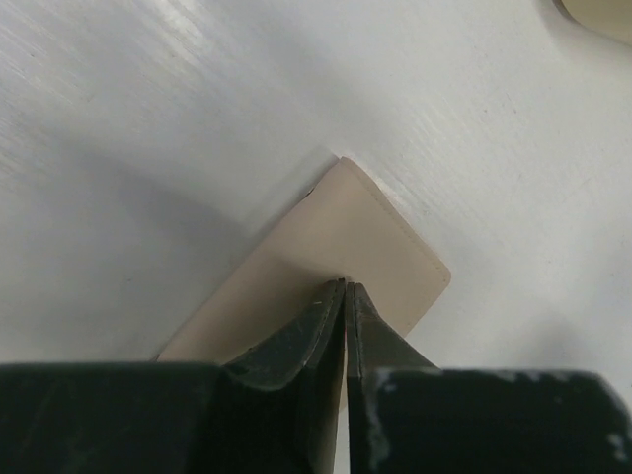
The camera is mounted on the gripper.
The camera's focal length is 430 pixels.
Report the depth value at the point at x=477, y=92. Reply in plain English. -> Measured from the camera, the point at x=477, y=92 is 157 millimeters away.
Report the depth value at the point at x=294, y=369. Reply in plain English. -> Measured from the camera, the point at x=294, y=369 is 76 millimeters away.
Report the depth value at the point at x=253, y=152. Reply in plain English. -> Measured from the camera, the point at x=253, y=152 is 131 millimeters away.
